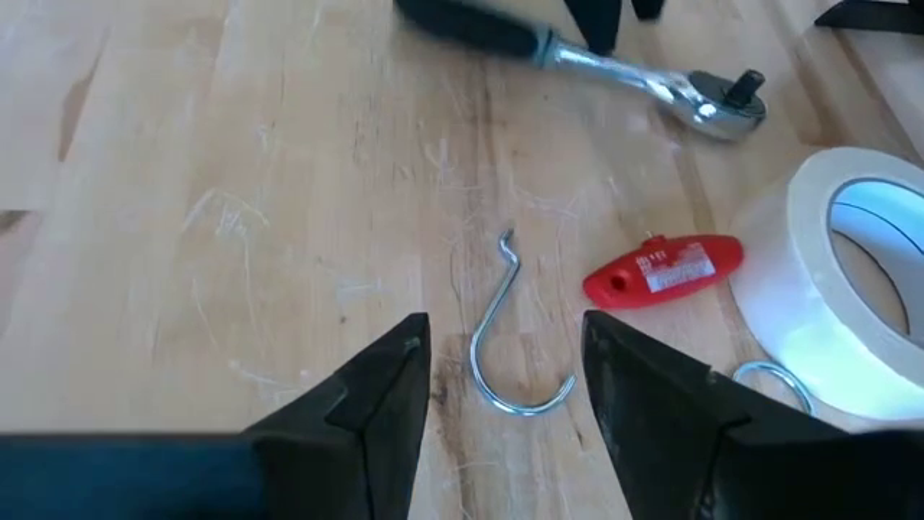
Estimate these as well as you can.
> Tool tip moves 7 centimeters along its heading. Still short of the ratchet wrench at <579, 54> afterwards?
Yes
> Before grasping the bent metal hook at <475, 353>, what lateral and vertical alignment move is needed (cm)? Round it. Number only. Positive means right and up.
[-1, -4]
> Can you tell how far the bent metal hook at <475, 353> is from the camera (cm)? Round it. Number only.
17
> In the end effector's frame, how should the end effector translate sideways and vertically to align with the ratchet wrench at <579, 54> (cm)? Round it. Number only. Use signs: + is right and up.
[5, 7]
